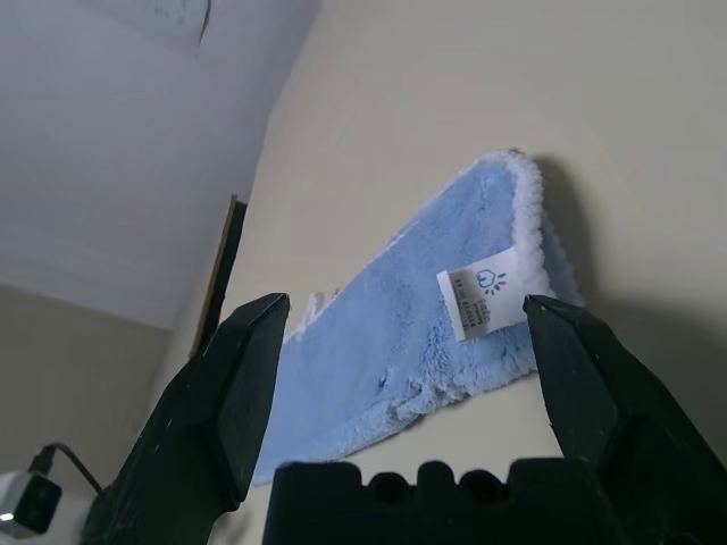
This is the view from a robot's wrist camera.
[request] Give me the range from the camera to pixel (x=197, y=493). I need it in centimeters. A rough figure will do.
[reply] About 8 cm
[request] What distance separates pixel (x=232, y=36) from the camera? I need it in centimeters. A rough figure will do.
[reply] About 120 cm
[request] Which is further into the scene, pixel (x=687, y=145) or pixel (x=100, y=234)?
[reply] Pixel (x=100, y=234)
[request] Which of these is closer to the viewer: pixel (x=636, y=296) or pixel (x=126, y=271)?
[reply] Pixel (x=636, y=296)
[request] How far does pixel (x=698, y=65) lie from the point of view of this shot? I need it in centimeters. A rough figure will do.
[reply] About 13 cm
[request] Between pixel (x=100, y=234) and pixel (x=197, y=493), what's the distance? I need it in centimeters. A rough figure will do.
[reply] About 189 cm
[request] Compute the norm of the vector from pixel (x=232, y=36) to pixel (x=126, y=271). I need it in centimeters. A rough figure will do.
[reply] About 109 cm
